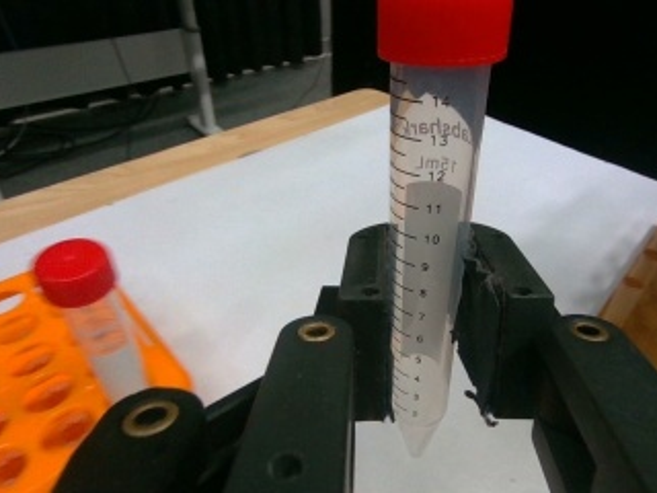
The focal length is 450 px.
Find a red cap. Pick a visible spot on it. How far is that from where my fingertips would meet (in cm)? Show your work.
Where the fingertips would meet: at (421, 276), depth ~ 11.4 cm
Red cap: at (436, 33), depth ~ 6.1 cm
Ahead = object depth - fingertip depth = 6.1 - 11.4 = -5.3 cm
Right of the fingertips ~ -0.2 cm
Down from the fingertips ~ -3.7 cm
Straight-line distance = sqrt(ahead**2 + right**2 + down**2) = sqrt((-5.3)**2 + (-0.2)**2 + (-3.7)**2) = 6.5 cm
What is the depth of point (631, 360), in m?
0.064
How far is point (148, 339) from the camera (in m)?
0.201
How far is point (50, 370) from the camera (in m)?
0.184
